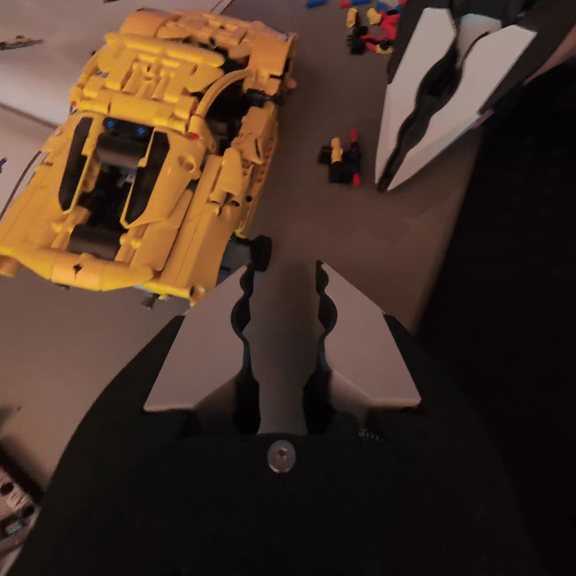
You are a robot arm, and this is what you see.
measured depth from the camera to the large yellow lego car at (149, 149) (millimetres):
122
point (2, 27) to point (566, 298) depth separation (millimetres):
41
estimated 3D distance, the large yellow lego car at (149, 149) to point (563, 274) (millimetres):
269
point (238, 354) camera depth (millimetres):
77
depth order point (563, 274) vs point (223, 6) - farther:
point (223, 6)
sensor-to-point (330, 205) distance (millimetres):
194
